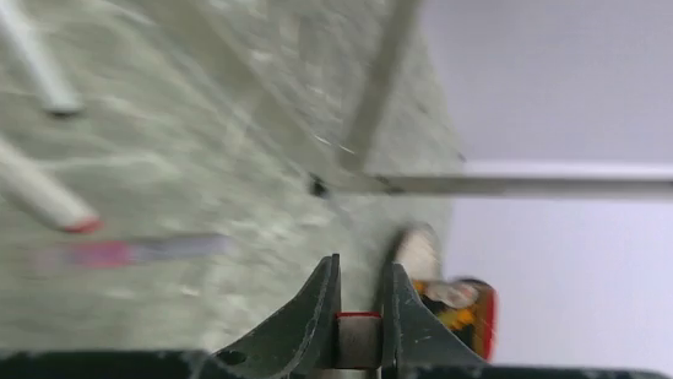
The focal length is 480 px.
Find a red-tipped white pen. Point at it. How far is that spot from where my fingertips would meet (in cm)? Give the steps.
Where the fingertips would meet: at (367, 271), depth ≈ 14.9 cm
Red-tipped white pen: at (33, 185), depth ≈ 19.2 cm
Forward = object depth - fingertip depth = 19.2 - 14.9 = 4.3 cm
Right of the fingertips ≈ -13.7 cm
Down from the fingertips ≈ -2.9 cm
Straight-line distance = sqrt(forward^2 + right^2 + down^2) = sqrt(4.3^2 + (-13.7)^2 + (-2.9)^2) = 14.6 cm
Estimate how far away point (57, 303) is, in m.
0.204
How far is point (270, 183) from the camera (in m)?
0.349
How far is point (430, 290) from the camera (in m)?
0.599
